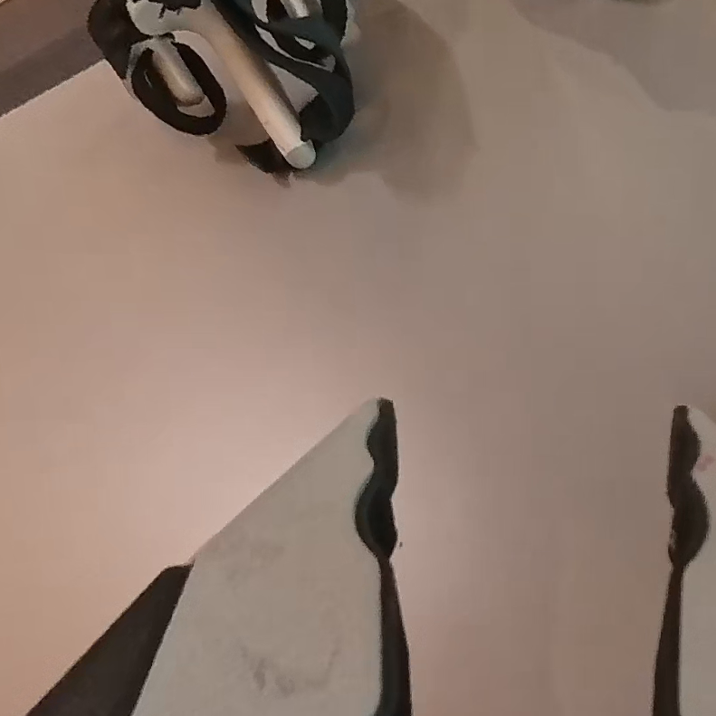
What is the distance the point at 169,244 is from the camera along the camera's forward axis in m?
0.47

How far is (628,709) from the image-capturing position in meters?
0.23

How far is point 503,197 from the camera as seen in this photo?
1.239ft

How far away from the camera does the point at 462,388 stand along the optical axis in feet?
1.09

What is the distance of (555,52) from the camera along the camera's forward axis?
1.348 ft
